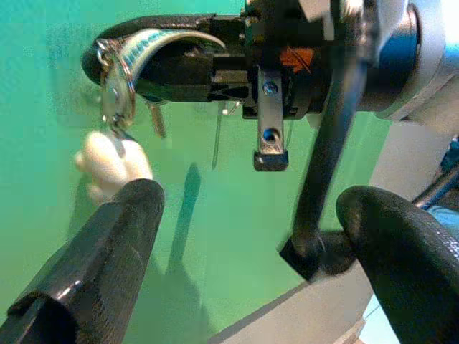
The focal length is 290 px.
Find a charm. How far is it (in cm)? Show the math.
Location: (112, 162)
Edge pixels: (86, 173), (140, 145)
Size in pixels = sqrt((140 - 86)^2 + (173 - 145)^2) = 61 px
True size: about 2.8 cm
Distance from the camera = focal length * true size / size in pixels = 290 * 2.8 / 61 = 13.3 cm
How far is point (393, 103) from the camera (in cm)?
12.7
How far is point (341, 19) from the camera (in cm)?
7.7
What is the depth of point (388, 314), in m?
0.076
